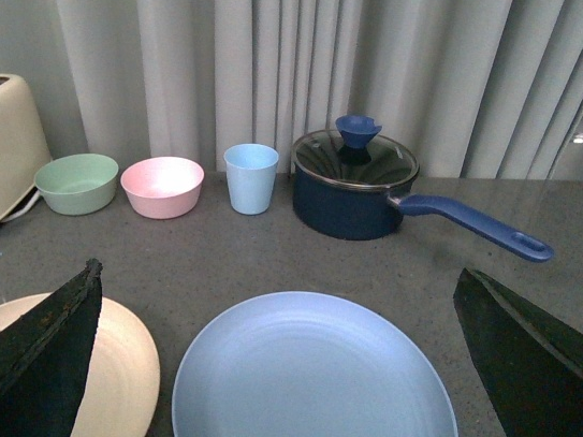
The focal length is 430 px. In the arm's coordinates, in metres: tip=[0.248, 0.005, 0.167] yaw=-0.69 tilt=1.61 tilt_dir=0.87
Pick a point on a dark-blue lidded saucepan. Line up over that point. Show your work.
Dark-blue lidded saucepan: at (352, 195)
Going straight down, the gripper lands: below the image
Gap right in the image ~ 0.126 m
Gap up in the image ~ 0.379 m
Image right, in the arm's axes = (cos(yaw), sin(yaw)) = (cos(-0.69), sin(-0.69)) = (0.771, -0.637)
Image up, in the arm's axes = (-sin(yaw), cos(yaw)) = (0.637, 0.771)
Move = gap right * image right + gap up * image up = 0.126 * (0.771, -0.637) + 0.379 * (0.637, 0.771) = (0.339, 0.212) m
Target = tip + move = (0.248, 0.005) + (0.339, 0.212) = (0.587, 0.217) m
Distance to move = sqrt(0.339**2 + 0.212**2) = 0.400 m
Lined up already (within 0.02 m)? 0.400 >= 0.02, so no
